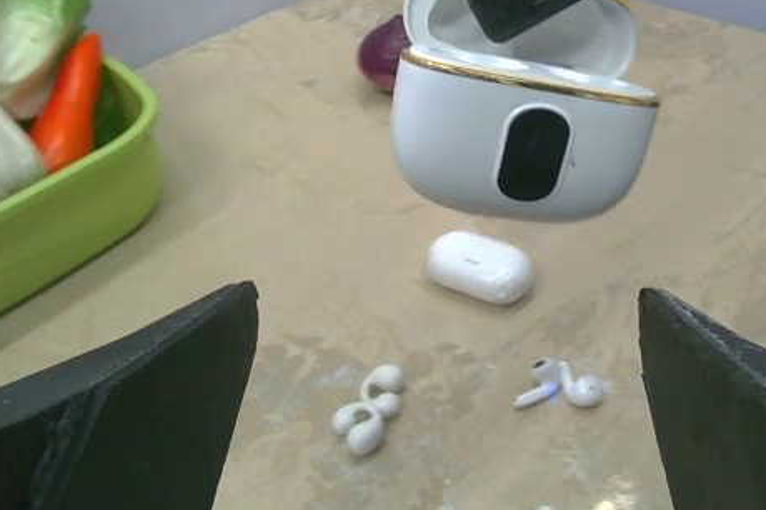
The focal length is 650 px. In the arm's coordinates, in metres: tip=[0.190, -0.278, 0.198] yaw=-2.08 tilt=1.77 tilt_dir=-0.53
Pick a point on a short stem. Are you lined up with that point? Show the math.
Short stem: pixel (537, 395)
Where the gripper would land if lowered straight down: (444, 307)
Error right in the picture ≈ 0.027 m
Error up in the picture ≈ 0.104 m, after correcting for the viewing angle (in raw pixels, the point is below the landing spot)
Picture right, in the arm's axes = (cos(yaw), sin(yaw)) = (cos(-2.08), sin(-2.08)) = (-0.487, -0.873)
Picture up, in the arm's axes = (-sin(yaw), cos(yaw)) = (0.873, -0.487)
Move = error right * picture right + error up * picture up = 0.027 * (-0.487, -0.873) + 0.104 * (0.873, -0.487) = (0.078, -0.074) m
Goal = tip + move = (0.190, -0.278) + (0.078, -0.074) = (0.268, -0.352) m
Length of the move = sqrt(0.078^2 + (-0.074)^2) = 0.108 m
Lined up (within 0.02 m)? 0.108 >= 0.02, so no
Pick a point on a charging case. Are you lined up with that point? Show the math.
Charging case: pixel (520, 145)
Where the gripper would land if lowered straight down: (444, 307)
Error right in the picture ≈ 0.019 m
Error up in the picture ≈ -0.001 m
Picture right, in the arm's axes = (cos(yaw), sin(yaw)) = (cos(-2.08), sin(-2.08)) = (-0.487, -0.873)
Picture up, in the arm's axes = (-sin(yaw), cos(yaw)) = (0.873, -0.487)
Move = error right * picture right + error up * picture up = 0.019 * (-0.487, -0.873) + (-0.001) * (0.873, -0.487) = (-0.010, -0.016) m
Goal = tip + move = (0.190, -0.278) + (-0.010, -0.016) = (0.180, -0.294) m
Length of the move = sqrt((-0.010)^2 + (-0.016)^2) = 0.019 m
Lined up (within 0.02 m)? 0.019 < 0.02, so yes
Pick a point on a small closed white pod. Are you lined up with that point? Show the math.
Small closed white pod: pixel (480, 267)
Where the gripper would land if lowered straight down: (444, 307)
Error right in the picture ≈ 0.000 m
Error up in the picture ≈ 0.179 m
Picture right, in the arm's axes = (cos(yaw), sin(yaw)) = (cos(-2.08), sin(-2.08)) = (-0.487, -0.873)
Picture up, in the arm's axes = (-sin(yaw), cos(yaw)) = (0.873, -0.487)
Move = error right * picture right + error up * picture up = 0.000 * (-0.487, -0.873) + 0.179 * (0.873, -0.487) = (0.156, -0.087) m
Goal = tip + move = (0.190, -0.278) + (0.156, -0.087) = (0.346, -0.365) m
Length of the move = sqrt(0.156^2 + (-0.087)^2) = 0.179 m
Lined up (within 0.02 m)? 0.179 >= 0.02, so no
